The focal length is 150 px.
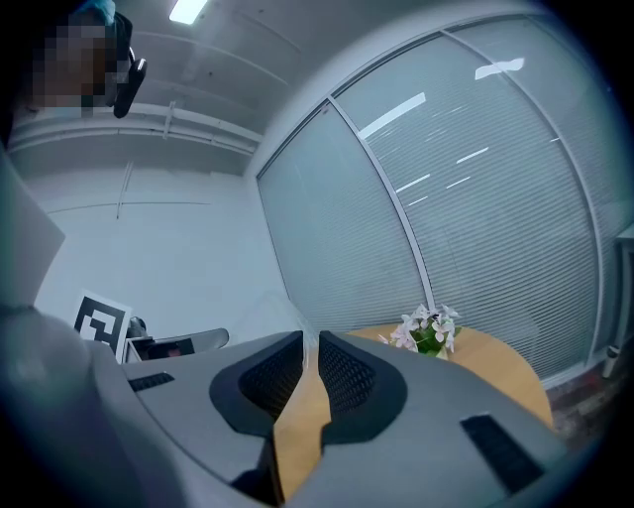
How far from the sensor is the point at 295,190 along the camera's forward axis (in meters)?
1.108

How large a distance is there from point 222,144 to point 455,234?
1877mm

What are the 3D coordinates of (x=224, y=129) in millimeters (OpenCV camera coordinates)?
(-773, -1071, 925)

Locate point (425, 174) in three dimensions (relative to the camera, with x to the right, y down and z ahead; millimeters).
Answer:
(532, -398, 579)

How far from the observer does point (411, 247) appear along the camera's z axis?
0.675 meters

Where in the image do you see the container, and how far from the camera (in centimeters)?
(265, 309), 121.2 centimeters

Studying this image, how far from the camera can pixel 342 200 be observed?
2.898 feet

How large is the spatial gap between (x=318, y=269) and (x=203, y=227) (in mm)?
1013

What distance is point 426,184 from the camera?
0.586 m

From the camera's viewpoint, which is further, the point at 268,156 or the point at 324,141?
the point at 268,156

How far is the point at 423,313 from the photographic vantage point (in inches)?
15.12

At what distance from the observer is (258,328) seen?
1098 millimetres

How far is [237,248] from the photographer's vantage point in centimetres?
123.7

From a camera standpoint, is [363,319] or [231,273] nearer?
[363,319]

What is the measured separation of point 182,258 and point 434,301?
5.266ft

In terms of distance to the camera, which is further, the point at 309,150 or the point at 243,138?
the point at 243,138

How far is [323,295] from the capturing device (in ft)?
3.478

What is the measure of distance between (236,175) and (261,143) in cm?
47.0
